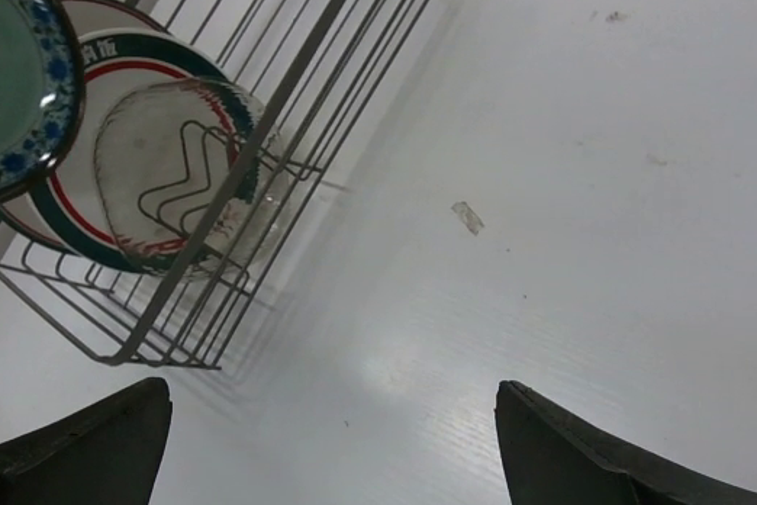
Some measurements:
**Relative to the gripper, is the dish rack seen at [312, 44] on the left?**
Yes

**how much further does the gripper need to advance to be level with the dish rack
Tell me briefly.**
Close to 11.0 inches.

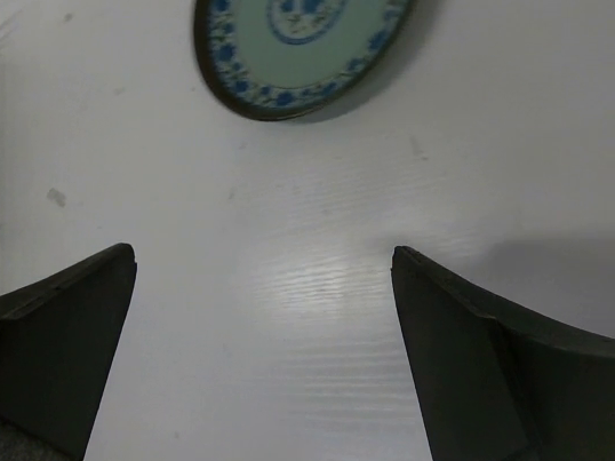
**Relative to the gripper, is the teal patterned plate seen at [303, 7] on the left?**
No

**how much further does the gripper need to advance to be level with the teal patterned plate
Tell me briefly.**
Close to 6.6 inches.

